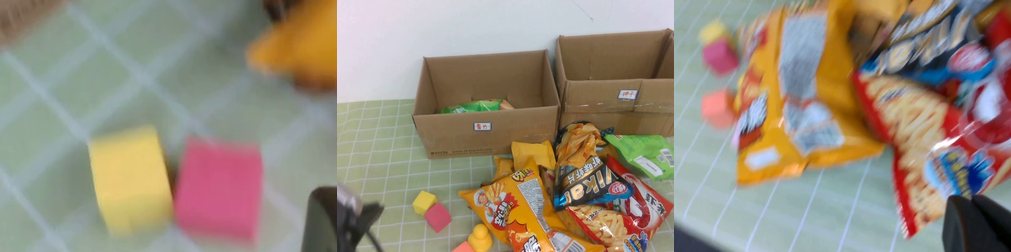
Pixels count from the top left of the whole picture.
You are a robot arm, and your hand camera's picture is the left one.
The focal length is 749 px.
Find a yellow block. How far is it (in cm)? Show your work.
Pixel: (131, 178)
Edges: (94, 189), (166, 173)
Size in pixels = √((166 - 94)² + (189 - 173)²) = 74 px
Actual size ≈ 3.6 cm
Depth = focal length · actual size / size in pixels = 749 · 3.6 / 74 = 36.4 cm
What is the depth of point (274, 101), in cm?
39.9
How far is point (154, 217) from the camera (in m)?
0.373
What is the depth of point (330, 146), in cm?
37.8
